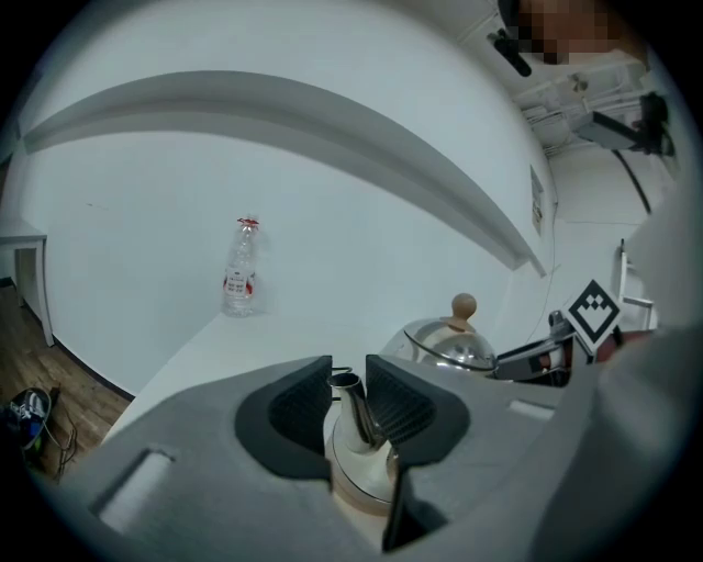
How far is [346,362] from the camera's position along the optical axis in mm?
404

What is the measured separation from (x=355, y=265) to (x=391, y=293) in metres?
0.194

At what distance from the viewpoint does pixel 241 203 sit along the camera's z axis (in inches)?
16.77

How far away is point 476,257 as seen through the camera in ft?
2.587

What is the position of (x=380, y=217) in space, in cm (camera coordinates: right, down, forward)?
(10.2, -22.5, 57.5)

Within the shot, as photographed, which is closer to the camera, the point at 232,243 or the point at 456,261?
the point at 232,243

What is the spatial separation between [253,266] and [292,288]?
0.474 ft

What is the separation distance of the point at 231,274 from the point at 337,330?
1.247 ft

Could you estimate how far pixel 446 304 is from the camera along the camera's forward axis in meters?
0.768

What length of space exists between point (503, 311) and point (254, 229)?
1659mm

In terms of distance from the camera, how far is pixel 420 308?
2.343 feet

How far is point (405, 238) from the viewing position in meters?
0.623

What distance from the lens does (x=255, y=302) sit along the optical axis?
49.8 cm

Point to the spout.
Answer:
[346,397]

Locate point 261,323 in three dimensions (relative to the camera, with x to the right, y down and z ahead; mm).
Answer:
(-273, 132, 456)

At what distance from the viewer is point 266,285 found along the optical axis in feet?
1.638

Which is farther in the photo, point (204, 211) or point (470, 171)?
point (470, 171)

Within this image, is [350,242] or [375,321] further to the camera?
[375,321]
